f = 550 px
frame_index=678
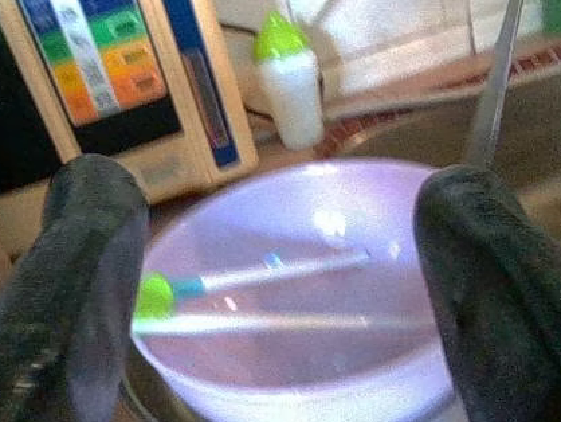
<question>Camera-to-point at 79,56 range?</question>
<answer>about 34.1cm</answer>
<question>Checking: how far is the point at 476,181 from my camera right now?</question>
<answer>about 9.5cm</answer>
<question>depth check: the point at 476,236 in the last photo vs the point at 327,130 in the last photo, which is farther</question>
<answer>the point at 327,130 in the last photo</answer>
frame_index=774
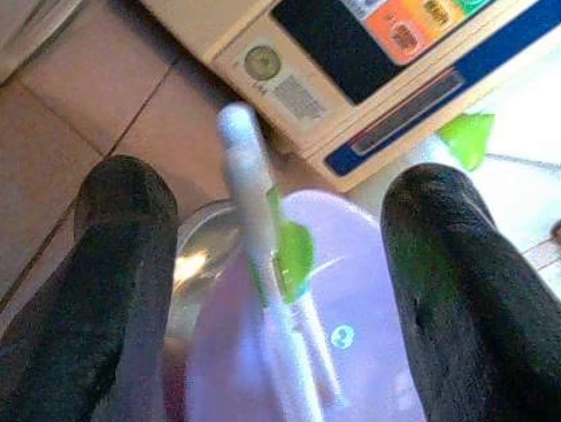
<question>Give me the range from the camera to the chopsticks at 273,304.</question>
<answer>about 12.9cm</answer>
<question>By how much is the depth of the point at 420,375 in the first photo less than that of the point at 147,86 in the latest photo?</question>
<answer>8.6cm</answer>
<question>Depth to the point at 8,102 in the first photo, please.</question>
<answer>about 33.9cm</answer>
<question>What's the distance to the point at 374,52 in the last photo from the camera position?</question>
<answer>about 28.6cm</answer>
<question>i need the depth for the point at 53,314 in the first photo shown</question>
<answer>about 6.2cm</answer>
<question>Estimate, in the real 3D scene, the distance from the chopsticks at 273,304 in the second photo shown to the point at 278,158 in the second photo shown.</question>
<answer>about 21.7cm</answer>
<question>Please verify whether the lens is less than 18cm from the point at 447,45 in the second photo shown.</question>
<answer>no</answer>
